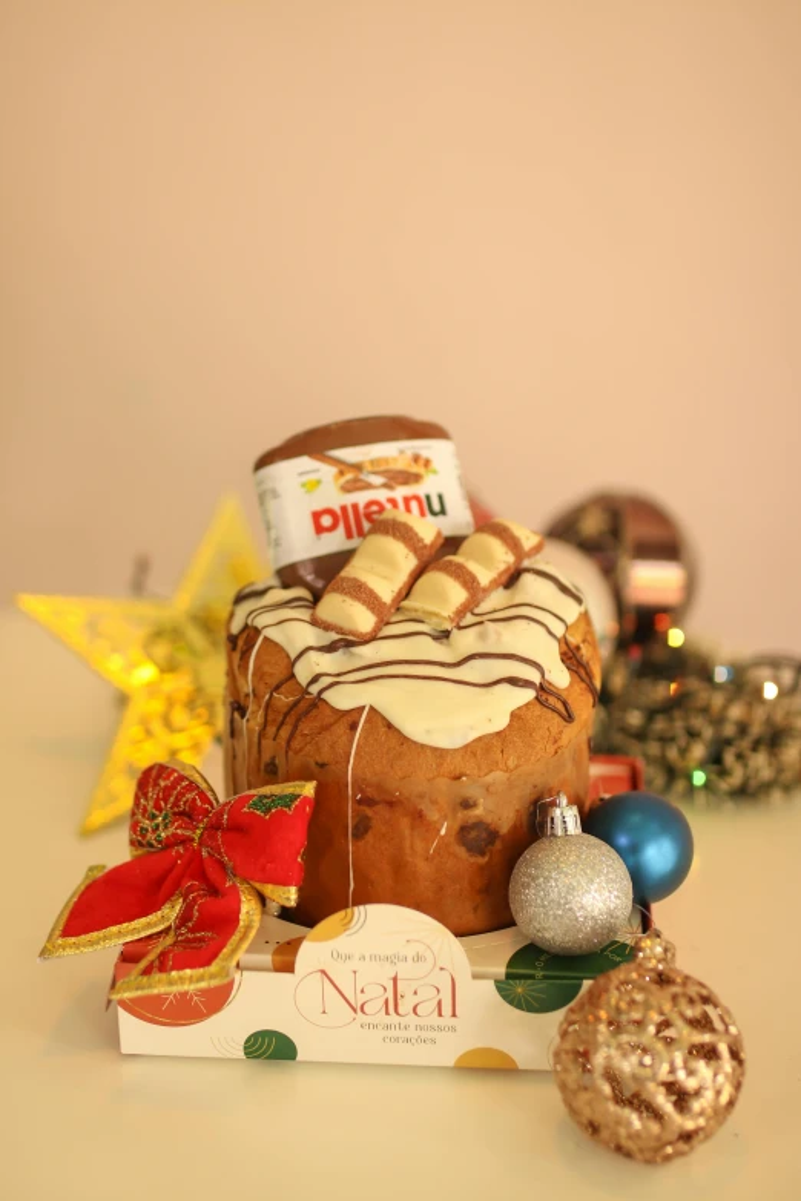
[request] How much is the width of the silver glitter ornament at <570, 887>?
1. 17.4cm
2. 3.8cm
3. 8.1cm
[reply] 2. 3.8cm
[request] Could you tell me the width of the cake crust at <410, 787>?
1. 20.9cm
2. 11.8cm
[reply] 2. 11.8cm
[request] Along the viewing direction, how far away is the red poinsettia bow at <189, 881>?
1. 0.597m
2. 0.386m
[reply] 1. 0.597m
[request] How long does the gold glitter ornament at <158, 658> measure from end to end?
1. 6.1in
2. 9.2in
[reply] 1. 6.1in
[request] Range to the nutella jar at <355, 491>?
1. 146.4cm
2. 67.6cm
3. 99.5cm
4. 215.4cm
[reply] 2. 67.6cm
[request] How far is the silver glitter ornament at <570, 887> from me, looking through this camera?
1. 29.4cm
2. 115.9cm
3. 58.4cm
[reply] 3. 58.4cm
